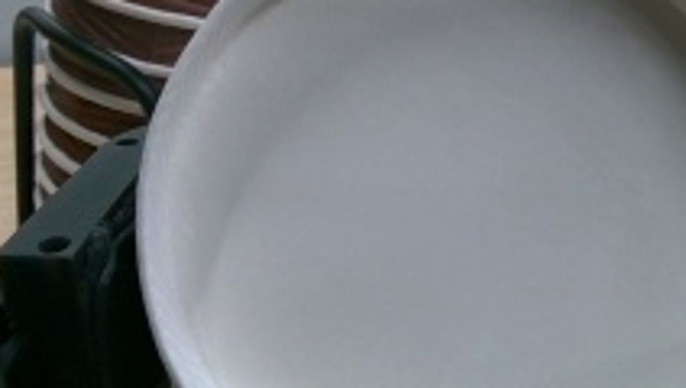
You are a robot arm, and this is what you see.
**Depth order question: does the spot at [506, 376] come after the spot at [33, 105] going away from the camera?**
No

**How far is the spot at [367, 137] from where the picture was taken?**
8.4 cm

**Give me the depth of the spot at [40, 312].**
7.4 cm

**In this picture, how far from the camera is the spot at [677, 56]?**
8.2 cm

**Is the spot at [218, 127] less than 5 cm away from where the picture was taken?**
No

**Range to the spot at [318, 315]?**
8.4 cm

